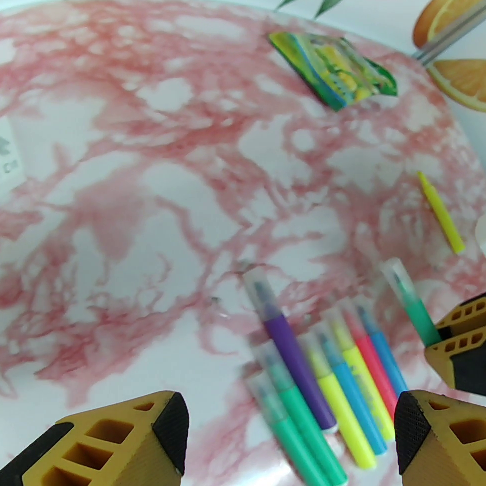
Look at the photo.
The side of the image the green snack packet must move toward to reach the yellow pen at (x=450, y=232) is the right.
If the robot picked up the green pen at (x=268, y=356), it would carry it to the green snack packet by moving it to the right in the frame.
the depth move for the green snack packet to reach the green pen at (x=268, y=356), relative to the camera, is closer
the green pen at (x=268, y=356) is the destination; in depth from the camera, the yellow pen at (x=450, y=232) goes closer
